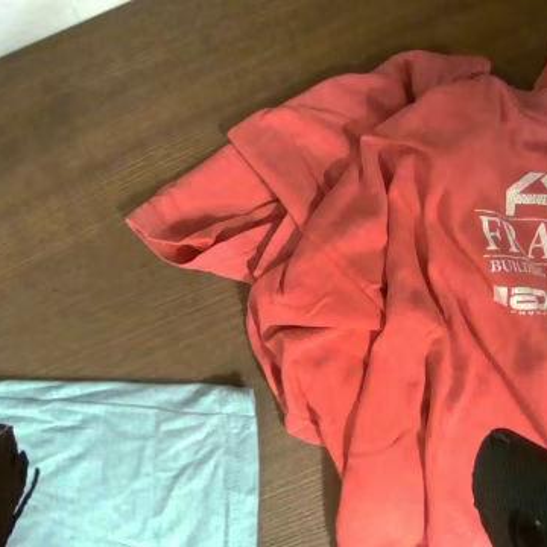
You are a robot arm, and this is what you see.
Is the red T-shirt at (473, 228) leftwards compared to the claw?
A. Yes B. No
B. No
The red T-shirt: how far in front of the fingers, along the direction the hand points?
A. 5.3 inches B. 3.3 inches C. 13.8 inches D. 8.6 inches
D. 8.6 inches
